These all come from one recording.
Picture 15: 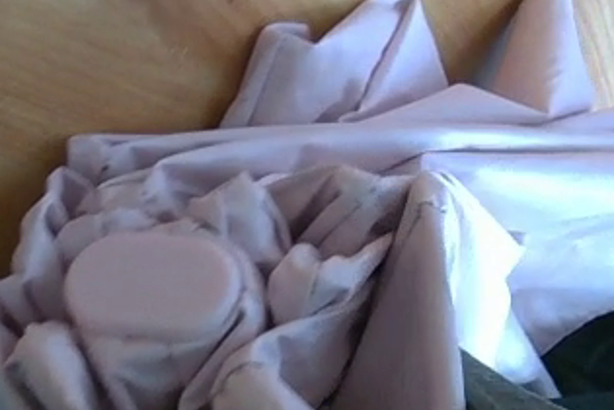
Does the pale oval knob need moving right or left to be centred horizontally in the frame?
Right

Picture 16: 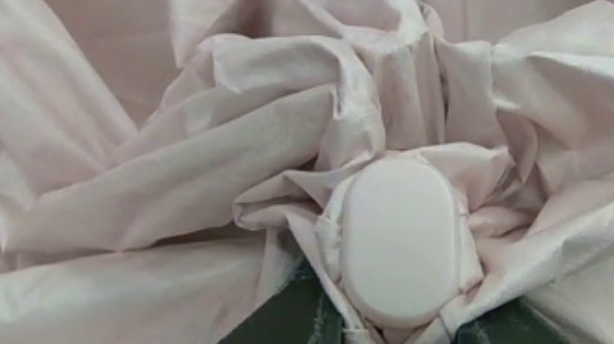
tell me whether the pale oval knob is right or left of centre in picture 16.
Right

